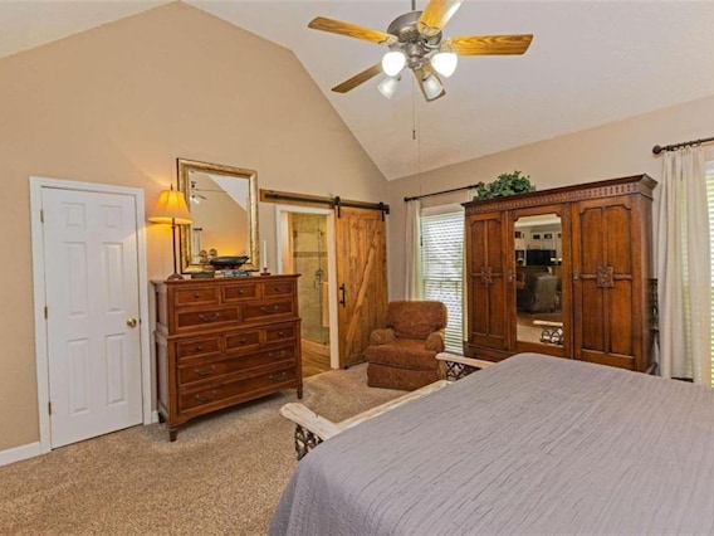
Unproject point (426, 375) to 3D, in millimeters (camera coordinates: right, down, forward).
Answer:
(753, 1158, 3703)

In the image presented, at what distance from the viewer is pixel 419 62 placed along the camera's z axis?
2.09 meters

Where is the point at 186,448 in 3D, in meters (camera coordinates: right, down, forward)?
(-1.36, 1.44, 2.77)

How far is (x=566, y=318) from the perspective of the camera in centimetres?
312

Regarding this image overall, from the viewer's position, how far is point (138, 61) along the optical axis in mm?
3217

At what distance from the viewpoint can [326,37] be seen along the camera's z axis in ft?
12.6

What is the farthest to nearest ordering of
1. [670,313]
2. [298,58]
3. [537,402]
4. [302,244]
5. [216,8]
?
[302,244]
[298,58]
[216,8]
[670,313]
[537,402]

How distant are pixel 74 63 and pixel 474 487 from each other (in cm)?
404

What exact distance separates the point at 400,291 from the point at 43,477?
14.2ft

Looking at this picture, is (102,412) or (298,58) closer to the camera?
(102,412)

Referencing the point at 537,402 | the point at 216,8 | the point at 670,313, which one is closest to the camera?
the point at 537,402

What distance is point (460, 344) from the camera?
15.1ft

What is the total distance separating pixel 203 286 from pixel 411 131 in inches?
126

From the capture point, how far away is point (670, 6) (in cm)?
244

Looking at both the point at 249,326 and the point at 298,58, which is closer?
the point at 249,326

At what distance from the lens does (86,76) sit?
2951 mm

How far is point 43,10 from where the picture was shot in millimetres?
2405

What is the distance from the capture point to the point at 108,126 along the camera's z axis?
307cm

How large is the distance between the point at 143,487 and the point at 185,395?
2.60ft

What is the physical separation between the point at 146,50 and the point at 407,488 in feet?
13.5

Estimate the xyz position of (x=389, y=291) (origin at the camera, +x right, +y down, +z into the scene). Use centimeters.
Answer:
(52, 38, 559)

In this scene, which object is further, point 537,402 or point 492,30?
point 492,30

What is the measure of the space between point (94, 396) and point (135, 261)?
1.22 metres
